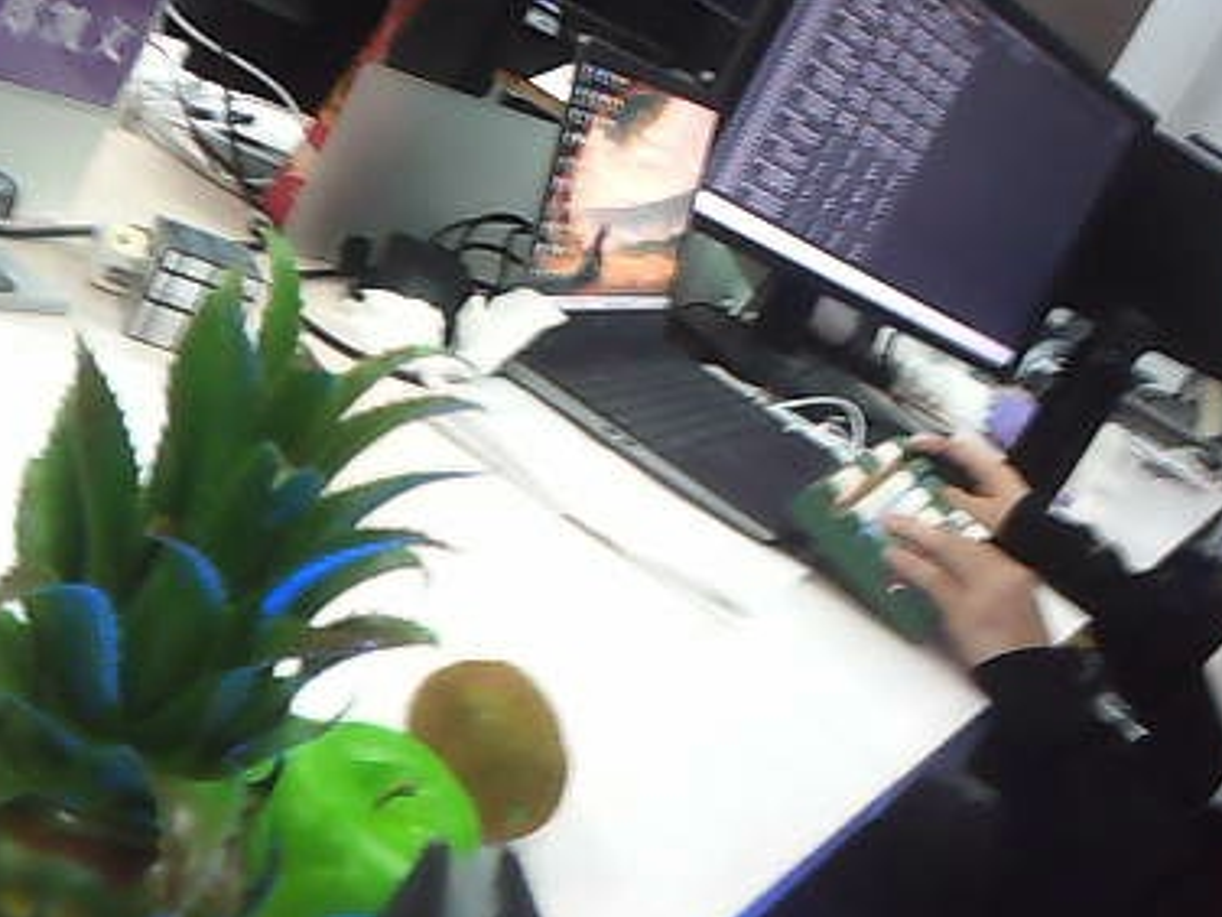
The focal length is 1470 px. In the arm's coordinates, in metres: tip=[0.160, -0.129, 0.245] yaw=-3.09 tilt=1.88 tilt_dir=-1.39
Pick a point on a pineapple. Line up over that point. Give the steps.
Pineapple: pixel (37, 798)
Where the gripper would land: below the image
Offset right in the image ≈ -0.051 m
Offset up in the image ≈ 0.153 m
Image right, in the arm's axes = (cos(yaw), sin(yaw)) = (cos(-3.09), sin(-3.09)) = (-0.999, -0.052)
Image up, in the arm's axes = (-sin(yaw), cos(yaw)) = (0.052, -0.999)
Move = offset right × image right + offset up × image up = -0.051 × (-0.999, -0.052) + 0.153 × (0.052, -0.999) = (0.059, -0.150) m
Goal = tip + move = (0.160, -0.129) + (0.059, -0.150) = (0.219, -0.279) m
Distance to move = √(0.059² + (-0.150)²) = 0.161 m
Already lined up (within 0.02 m)? 0.161 ≥ 0.02, so no
